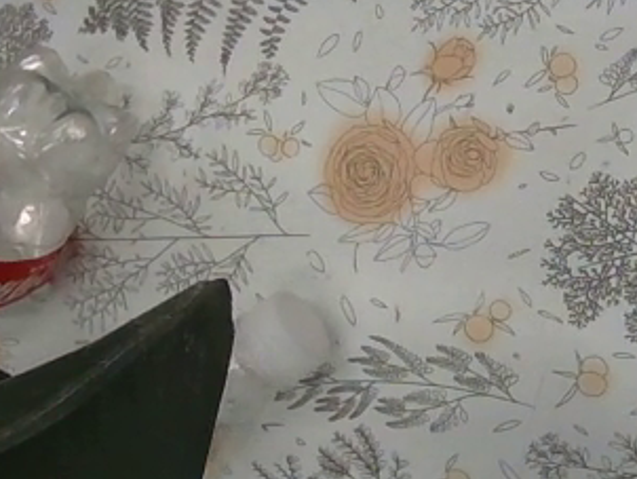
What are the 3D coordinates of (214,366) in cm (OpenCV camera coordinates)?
(-1.7, 2.1, 14.3)

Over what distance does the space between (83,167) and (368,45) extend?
0.126 meters

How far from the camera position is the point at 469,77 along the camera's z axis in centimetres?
32.3

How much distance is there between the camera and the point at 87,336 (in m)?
0.400

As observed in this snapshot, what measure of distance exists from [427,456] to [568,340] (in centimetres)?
7.3

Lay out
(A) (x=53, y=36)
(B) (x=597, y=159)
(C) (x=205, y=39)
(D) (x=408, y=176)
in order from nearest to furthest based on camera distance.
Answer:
(B) (x=597, y=159), (D) (x=408, y=176), (C) (x=205, y=39), (A) (x=53, y=36)

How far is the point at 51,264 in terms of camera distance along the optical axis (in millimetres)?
393

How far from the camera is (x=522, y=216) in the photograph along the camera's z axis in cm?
31.2

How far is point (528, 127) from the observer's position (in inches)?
12.28

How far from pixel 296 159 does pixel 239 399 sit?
0.334 feet

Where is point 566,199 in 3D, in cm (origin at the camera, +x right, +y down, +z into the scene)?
(9.4, -1.5, 30.5)

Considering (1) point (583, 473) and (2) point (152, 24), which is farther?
(2) point (152, 24)

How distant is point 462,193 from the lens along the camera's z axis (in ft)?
1.059

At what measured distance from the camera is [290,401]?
0.354m

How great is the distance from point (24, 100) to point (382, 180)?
0.142m

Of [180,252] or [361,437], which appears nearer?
[361,437]

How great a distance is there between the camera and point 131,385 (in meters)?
0.108

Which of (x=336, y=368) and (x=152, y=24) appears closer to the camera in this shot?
(x=336, y=368)

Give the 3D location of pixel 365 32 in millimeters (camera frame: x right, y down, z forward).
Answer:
(20, -86, 342)

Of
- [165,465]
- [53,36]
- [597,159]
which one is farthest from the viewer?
[53,36]

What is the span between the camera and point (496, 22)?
1.043 ft

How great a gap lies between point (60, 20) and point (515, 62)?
22.4cm

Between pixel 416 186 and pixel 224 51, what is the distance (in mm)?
109
